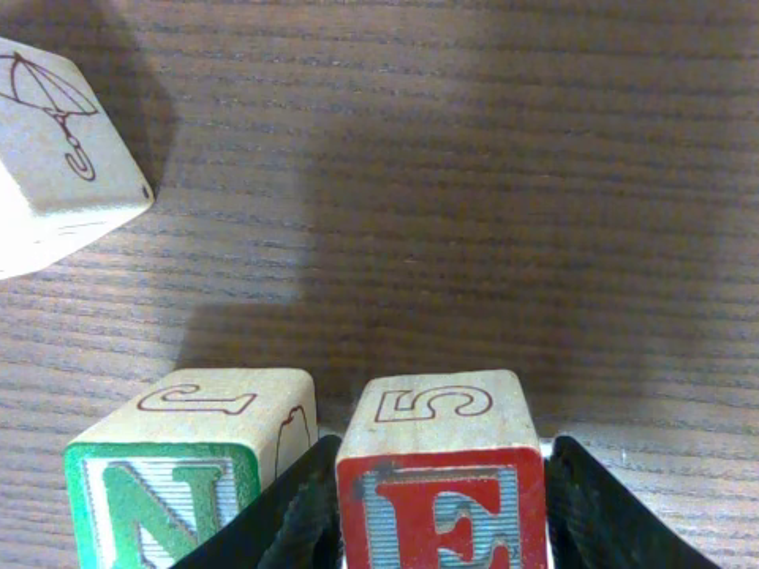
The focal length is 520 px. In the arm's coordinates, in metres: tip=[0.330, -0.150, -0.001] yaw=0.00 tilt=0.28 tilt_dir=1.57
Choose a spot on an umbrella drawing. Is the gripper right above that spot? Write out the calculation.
Umbrella drawing: at (15, 78)
Where the gripper would land: (437, 466)
Error right in the picture ≈ -0.063 m
Error up in the picture ≈ 0.067 m
Picture right, in the arm's axes = (cos(yaw), sin(yaw)) = (cos(0.00), sin(0.00)) = (1.000, 0.000)
Picture up, in the arm's axes = (-sin(yaw), cos(yaw)) = (0.000, 1.000)
Move = error right · picture right + error up · picture up = -0.063 · (1.000, 0.000) + 0.067 · (0.000, 1.000) = (-0.063, 0.067) m
Target = tip + move = (0.330, -0.150) + (-0.063, 0.067) = (0.267, -0.083) m
Distance to move = √((-0.063)² + 0.067²) = 0.092 m
Lined up (within 0.02 m)? 0.092 ≥ 0.02, so no
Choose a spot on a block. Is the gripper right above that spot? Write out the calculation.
Block: at (182, 455)
Where the gripper would land: (437, 466)
Error right in the picture ≈ -0.036 m
Error up in the picture ≈ 0.013 m
Picture right, in the arm's axes = (cos(yaw), sin(yaw)) = (cos(0.00), sin(0.00)) = (1.000, 0.000)
Picture up, in the arm's axes = (-sin(yaw), cos(yaw)) = (0.000, 1.000)
Move = error right · picture right + error up · picture up = -0.036 · (1.000, 0.000) + 0.013 · (0.000, 1.000) = (-0.036, 0.013) m
Target = tip + move = (0.330, -0.150) + (-0.036, 0.013) = (0.294, -0.137) m
Distance to move = √((-0.036)² + 0.013²) = 0.038 m
Lined up (within 0.02 m)? 0.038 ≥ 0.02, so no
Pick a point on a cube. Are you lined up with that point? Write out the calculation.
Cube: at (38, 182)
Where the gripper would land: (437, 466)
Error right in the picture ≈ -0.055 m
Error up in the picture ≈ 0.051 m
Picture right, in the arm's axes = (cos(yaw), sin(yaw)) = (cos(0.00), sin(0.00)) = (1.000, 0.000)
Picture up, in the arm's axes = (-sin(yaw), cos(yaw)) = (0.000, 1.000)
Move = error right · picture right + error up · picture up = -0.055 · (1.000, 0.000) + 0.051 · (0.000, 1.000) = (-0.055, 0.051) m
Target = tip + move = (0.330, -0.150) + (-0.055, 0.051) = (0.275, -0.099) m
Distance to move = √((-0.055)² + 0.051²) = 0.075 m
Lined up (within 0.02 m)? 0.075 ≥ 0.02, so no
